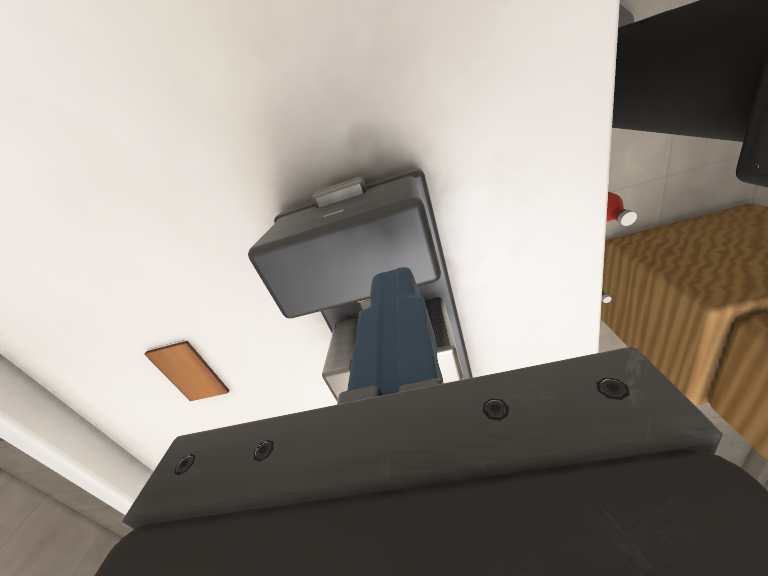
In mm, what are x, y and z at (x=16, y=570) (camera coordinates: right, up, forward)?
(-2602, -2000, 2140)

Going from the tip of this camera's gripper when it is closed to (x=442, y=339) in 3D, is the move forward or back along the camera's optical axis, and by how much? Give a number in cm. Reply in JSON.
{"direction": "forward", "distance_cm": 7.7}

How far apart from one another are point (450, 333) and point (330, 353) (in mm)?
103

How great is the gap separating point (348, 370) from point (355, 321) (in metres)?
0.061

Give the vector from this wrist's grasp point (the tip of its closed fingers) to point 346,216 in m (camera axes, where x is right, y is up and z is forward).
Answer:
(-0.029, 0.042, 0.028)

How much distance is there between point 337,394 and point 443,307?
0.383ft

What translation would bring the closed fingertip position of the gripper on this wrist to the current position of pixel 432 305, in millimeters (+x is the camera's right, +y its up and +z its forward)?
(37, -17, 117)

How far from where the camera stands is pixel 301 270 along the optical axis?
0.193m

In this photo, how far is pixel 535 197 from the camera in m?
0.258

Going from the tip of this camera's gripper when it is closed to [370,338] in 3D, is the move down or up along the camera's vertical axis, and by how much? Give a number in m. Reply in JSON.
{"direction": "down", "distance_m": 0.019}

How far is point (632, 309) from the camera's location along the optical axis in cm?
109.8

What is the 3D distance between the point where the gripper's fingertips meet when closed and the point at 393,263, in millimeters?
37

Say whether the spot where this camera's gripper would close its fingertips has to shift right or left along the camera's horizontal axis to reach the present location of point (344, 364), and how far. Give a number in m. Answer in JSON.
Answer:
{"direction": "left", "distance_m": 0.038}

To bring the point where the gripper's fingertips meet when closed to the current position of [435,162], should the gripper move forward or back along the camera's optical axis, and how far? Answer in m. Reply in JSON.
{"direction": "forward", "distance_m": 0.091}

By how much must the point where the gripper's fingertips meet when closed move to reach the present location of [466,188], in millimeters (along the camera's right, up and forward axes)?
(64, 83, 101)

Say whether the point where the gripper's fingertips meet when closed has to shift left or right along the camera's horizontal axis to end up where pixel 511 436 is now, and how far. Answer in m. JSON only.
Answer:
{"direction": "right", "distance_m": 0.016}

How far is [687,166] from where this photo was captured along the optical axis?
103.1 centimetres

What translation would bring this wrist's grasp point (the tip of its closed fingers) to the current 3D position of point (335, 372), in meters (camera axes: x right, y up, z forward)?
(-0.045, -0.068, 0.086)

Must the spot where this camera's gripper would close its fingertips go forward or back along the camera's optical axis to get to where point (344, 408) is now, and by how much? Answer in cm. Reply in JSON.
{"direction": "back", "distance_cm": 8.5}

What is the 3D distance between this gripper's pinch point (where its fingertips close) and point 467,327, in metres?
0.202
